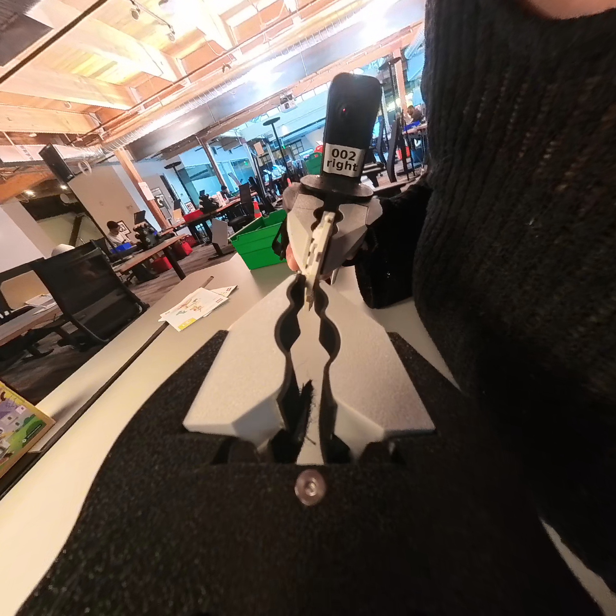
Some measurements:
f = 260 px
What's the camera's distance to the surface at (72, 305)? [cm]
approximately 177.3 cm

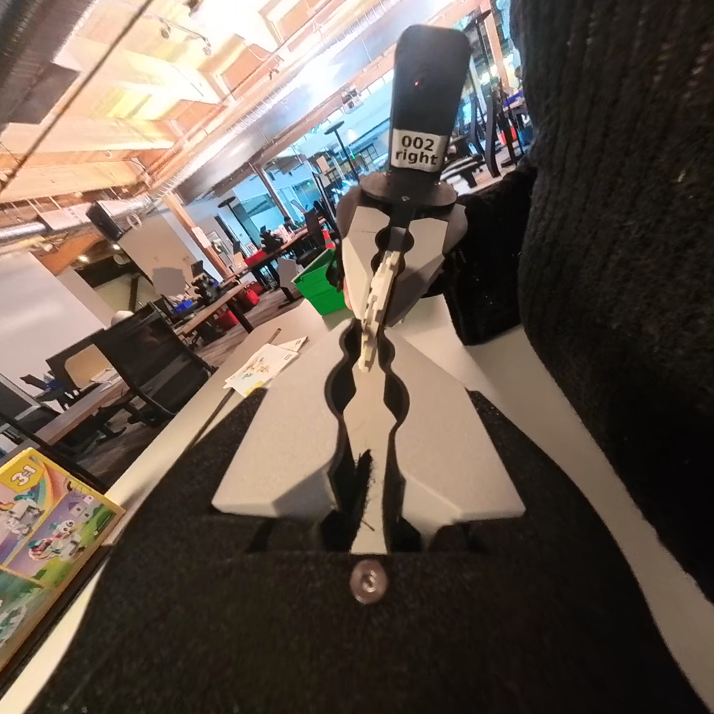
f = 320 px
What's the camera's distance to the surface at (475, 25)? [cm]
approximately 443.2 cm

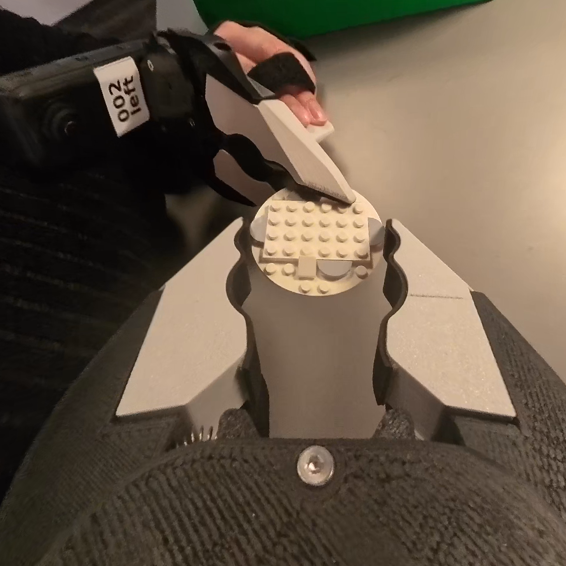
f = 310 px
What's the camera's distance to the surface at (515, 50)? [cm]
approximately 21.3 cm

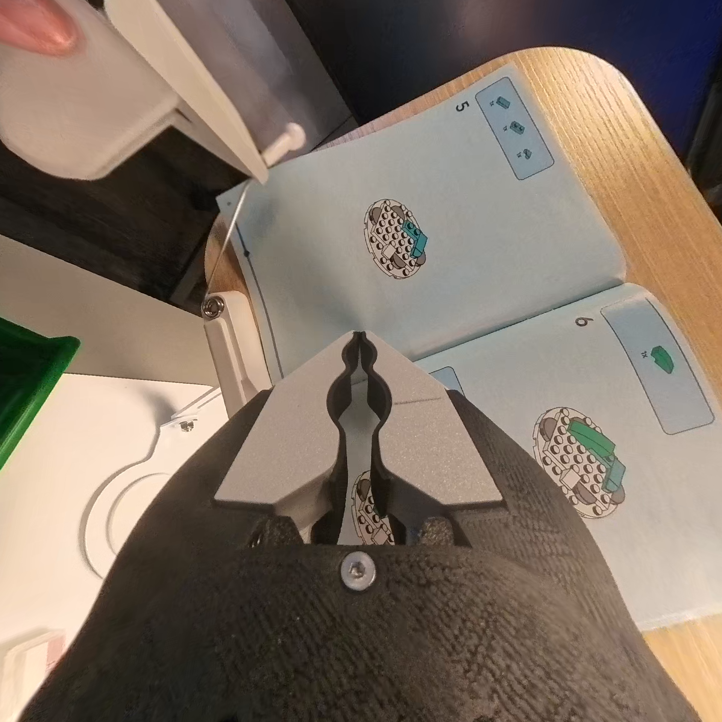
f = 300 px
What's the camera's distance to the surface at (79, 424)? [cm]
approximately 21.8 cm

